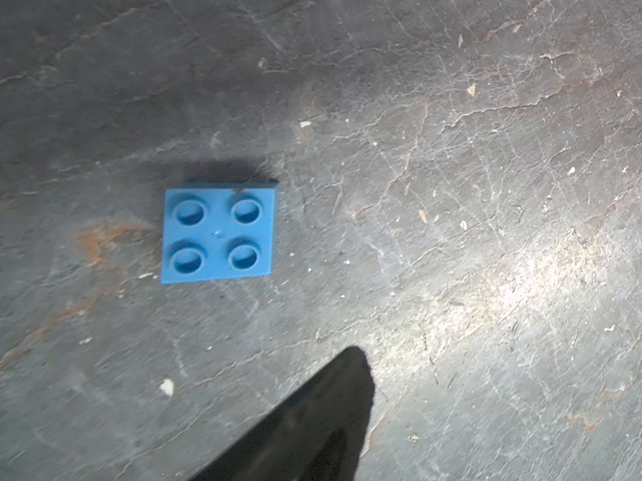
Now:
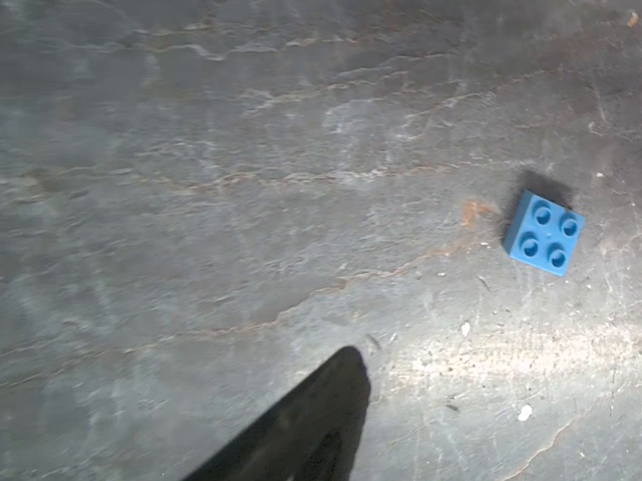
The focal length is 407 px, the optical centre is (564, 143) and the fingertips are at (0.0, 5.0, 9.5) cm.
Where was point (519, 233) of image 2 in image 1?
[165, 248]
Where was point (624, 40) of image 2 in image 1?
out of view
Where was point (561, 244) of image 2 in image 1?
[247, 236]
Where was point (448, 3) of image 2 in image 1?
out of view
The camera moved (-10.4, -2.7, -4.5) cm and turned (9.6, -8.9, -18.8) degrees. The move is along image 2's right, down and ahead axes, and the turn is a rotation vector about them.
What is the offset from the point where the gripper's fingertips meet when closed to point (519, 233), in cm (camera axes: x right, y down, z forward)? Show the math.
Match in image 1: (165, 248)
Lens distortion: small
Without the rotation = (165, 248) rotated by (-9.6, 8.9, 18.8) degrees = (243, 190)
Parallax in x = 243 - 519 = -276 px
Pixels from centre = 243 - 564 = -321 px
Depth = (focal length · move right - pixels from centre · move ahead) / parallax = (407 · (-10.4) - (-321) · (-4.5)) / (-276) = (-4232.8 - 1444.5) / (-276) = -5677.3 / (-276) = 20.6 cm
Right of the camera ≈ -2.2 cm
Down from the camera ≈ 4.3 cm
From the fingertips = (right, down, depth) - fingertips = (-2.2, 4.3, 20.6) - (0.0, 5.0, 9.5) = (-2.2, -0.7, 11.1) cm
Between the fingers? no
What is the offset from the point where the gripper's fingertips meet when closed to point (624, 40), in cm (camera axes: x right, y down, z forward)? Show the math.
Match in image 1: out of view, so can't triangulate
Depth ≈ 24.5 cm
Right of the camera ≈ 3.6 cm
Down from the camera ≈ -5.8 cm
From the fingertips = (right, down, depth) - fingertips = (3.6, -5.8, 24.5) - (0.0, 5.0, 9.5) = (3.6, -10.8, 15.0) cm
Between the fingers? no
